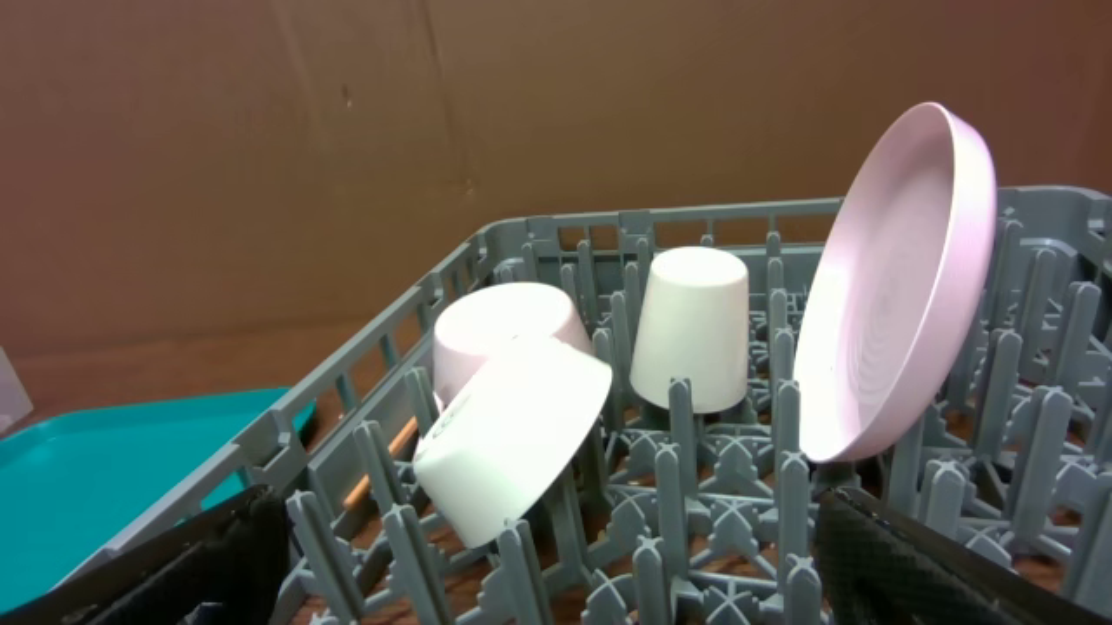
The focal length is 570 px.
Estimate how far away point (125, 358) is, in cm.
67.8
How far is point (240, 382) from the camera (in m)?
0.57
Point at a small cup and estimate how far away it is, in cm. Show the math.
Location: (692, 330)
Edges: (640, 321), (748, 336)
Size in the image = sqrt((748 - 640)^2 + (336 - 321)^2) = 109 px
True size: about 6.4 cm
Depth = focal length * true size / size in the image = 570 * 6.4 / 109 = 33.5 cm
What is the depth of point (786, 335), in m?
0.31
